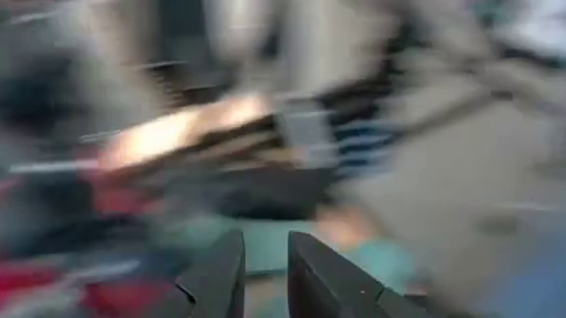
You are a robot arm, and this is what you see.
* **d(the spot at pixel (446, 130), the spot at pixel (450, 270)) (m):** 0.7
* **camera range to the spot at pixel (454, 97) (m):** 2.2
* **depth to the spot at pixel (464, 269) (m):** 1.5
* **the spot at pixel (179, 298)/the spot at pixel (408, 234) closer to camera:** spot at pixel (179, 298)
* **the spot at pixel (446, 130) distance to camera (m):** 2.0
* **closest between the spot at pixel (413, 123) and the spot at pixel (450, 270):** spot at pixel (450, 270)
* **the spot at pixel (464, 269) → the spot at pixel (454, 97) length (m):** 1.0
